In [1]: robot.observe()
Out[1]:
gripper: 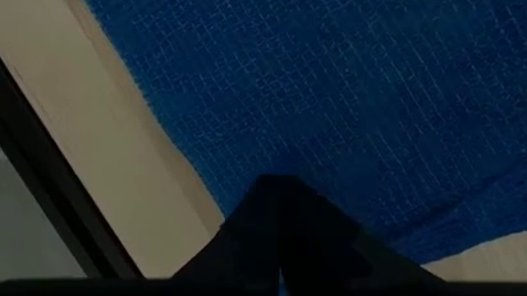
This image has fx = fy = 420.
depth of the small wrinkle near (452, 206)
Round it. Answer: About 0.11 meters
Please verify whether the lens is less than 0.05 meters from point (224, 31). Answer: No
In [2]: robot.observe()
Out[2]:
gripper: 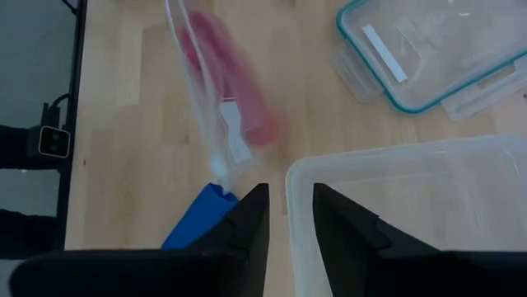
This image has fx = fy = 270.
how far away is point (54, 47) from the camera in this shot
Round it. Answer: About 1.50 meters
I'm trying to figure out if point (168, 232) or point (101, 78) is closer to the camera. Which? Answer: Point (168, 232)
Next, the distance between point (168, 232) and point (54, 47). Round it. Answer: About 1.71 meters
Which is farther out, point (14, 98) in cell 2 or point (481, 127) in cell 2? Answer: Point (14, 98) in cell 2
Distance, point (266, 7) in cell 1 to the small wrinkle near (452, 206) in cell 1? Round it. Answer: About 0.07 meters
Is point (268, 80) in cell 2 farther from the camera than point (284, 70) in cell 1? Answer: Yes
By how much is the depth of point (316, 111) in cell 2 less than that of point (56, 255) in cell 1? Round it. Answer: 0.77 meters
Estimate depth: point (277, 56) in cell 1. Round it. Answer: About 0.10 meters
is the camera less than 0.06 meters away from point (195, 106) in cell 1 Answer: No
